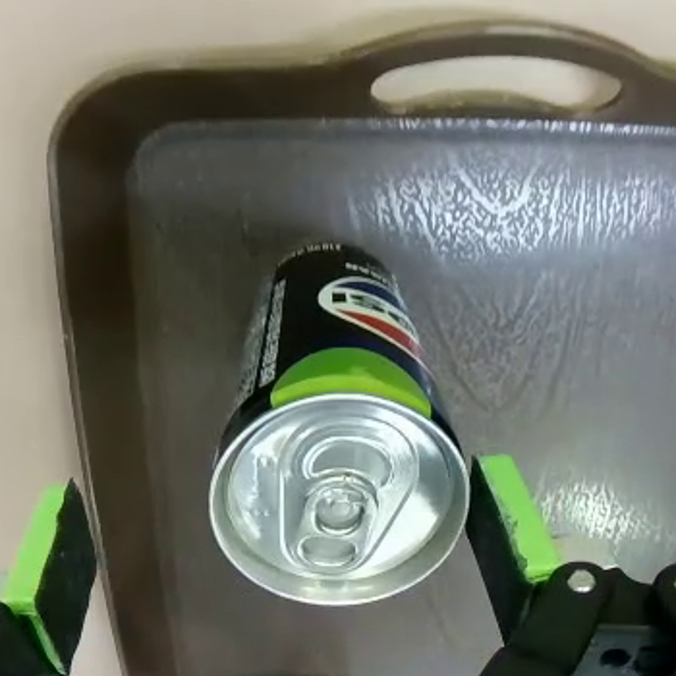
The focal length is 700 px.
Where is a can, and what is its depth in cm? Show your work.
Pixel: (338, 491)
Endpoints: (236, 401), (463, 458)
Apparent size = √((463 - 236)² + (458 - 401)²) = 234 px
Physical size ≈ 4.7 cm
Distance = focal length · physical size / apparent size = 700 · 4.7 / 234 = 14.1 cm
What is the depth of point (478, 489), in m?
0.134
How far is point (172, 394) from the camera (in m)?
0.257
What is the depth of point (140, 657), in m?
0.281
